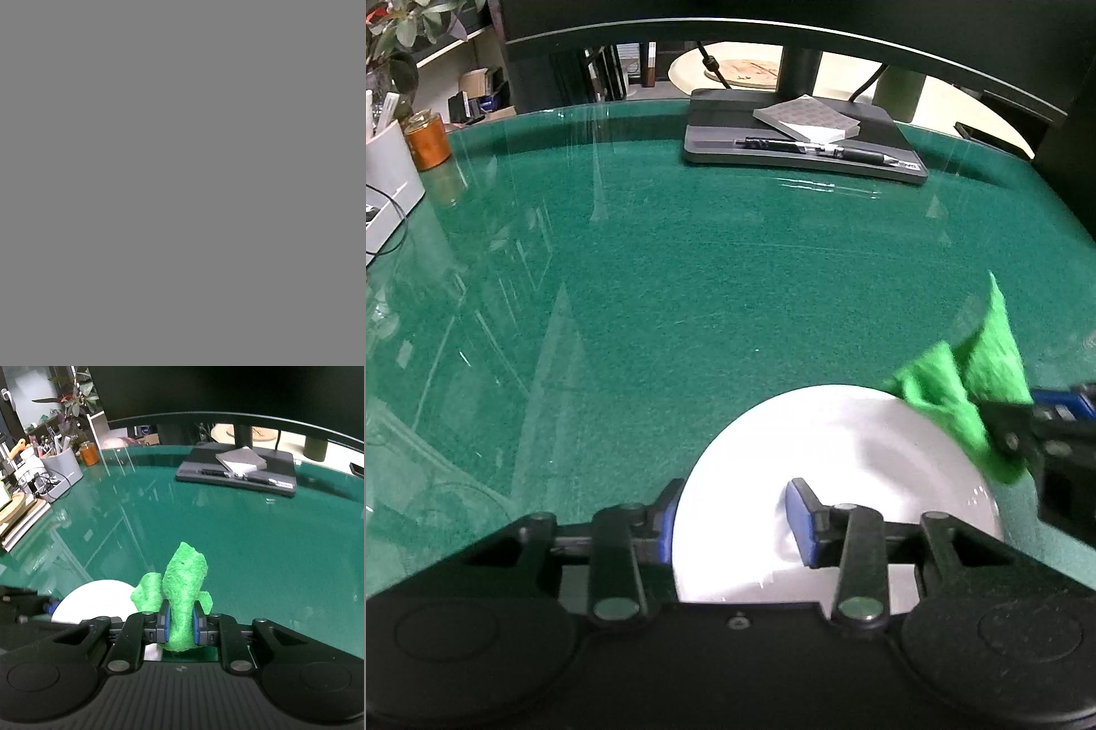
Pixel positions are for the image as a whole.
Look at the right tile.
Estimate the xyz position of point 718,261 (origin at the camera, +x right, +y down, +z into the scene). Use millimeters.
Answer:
(-8, -67, 265)

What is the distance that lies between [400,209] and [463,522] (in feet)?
1.03

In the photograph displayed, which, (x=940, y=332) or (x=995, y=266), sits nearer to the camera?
(x=940, y=332)

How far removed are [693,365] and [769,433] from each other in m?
0.09

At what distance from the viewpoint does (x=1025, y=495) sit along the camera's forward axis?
186mm

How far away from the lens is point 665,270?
0.844 feet

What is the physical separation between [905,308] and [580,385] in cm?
20.3

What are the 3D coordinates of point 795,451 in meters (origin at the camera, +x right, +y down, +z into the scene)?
(0.023, 0.031, 0.147)

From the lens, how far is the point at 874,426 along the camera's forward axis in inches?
5.86

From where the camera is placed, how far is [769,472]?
0.466 feet

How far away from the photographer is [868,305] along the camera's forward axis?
25.2 cm

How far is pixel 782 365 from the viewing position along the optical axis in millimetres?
223

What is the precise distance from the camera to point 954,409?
0.13 m

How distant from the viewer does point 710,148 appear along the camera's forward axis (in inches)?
12.97

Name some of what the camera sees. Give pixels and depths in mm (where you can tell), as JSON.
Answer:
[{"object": "grey organiser", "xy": [369, 180]}, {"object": "cloth", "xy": [964, 387], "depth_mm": 138}, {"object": "orange jar", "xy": [428, 141], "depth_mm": 327}, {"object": "dark tray", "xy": [729, 120], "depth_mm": 360}, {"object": "white bowl", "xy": [834, 444], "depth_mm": 151}]

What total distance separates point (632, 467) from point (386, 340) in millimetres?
208

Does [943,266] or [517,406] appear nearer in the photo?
[517,406]

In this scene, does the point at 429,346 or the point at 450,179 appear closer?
the point at 429,346
